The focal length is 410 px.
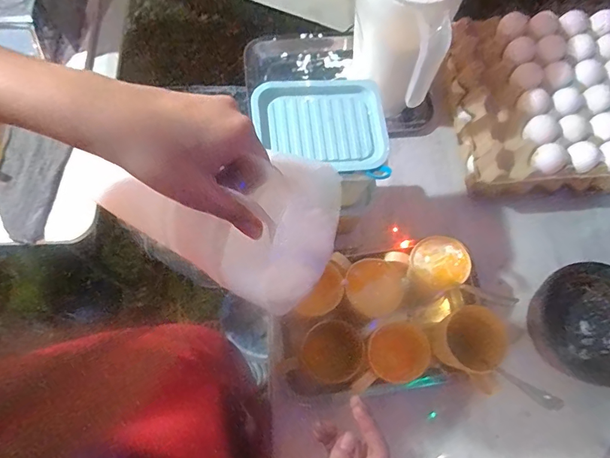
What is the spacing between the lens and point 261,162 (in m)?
0.285

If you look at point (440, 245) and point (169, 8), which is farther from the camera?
point (169, 8)

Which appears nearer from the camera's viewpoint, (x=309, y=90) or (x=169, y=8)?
(x=309, y=90)

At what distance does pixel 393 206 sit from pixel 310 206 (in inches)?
11.31

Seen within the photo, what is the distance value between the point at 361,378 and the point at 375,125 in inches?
11.99

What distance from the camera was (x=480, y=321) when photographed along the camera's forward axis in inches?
20.51

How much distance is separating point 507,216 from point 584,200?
125 mm

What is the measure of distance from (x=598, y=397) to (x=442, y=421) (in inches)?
8.82

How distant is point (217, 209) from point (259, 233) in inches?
1.50

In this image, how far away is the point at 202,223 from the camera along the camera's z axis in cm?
32.7

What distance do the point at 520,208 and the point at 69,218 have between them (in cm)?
90.7

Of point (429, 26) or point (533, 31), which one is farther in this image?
point (533, 31)

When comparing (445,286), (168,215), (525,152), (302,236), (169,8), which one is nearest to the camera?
(168,215)

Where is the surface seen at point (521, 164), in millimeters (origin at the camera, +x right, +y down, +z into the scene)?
(317, -93, 617)

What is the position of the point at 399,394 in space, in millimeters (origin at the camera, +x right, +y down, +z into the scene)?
(132, 233, 560)

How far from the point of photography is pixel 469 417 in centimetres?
55.9

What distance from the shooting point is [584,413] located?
55.8cm

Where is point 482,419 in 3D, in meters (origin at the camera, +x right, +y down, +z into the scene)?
(0.248, 0.267, 0.557)

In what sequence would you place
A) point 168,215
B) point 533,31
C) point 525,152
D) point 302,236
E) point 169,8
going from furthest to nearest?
point 169,8 > point 533,31 > point 525,152 > point 302,236 > point 168,215

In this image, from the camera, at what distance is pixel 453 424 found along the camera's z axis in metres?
0.555

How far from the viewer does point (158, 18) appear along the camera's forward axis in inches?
74.79

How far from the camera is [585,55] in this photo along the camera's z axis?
669mm

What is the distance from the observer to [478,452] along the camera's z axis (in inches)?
21.44
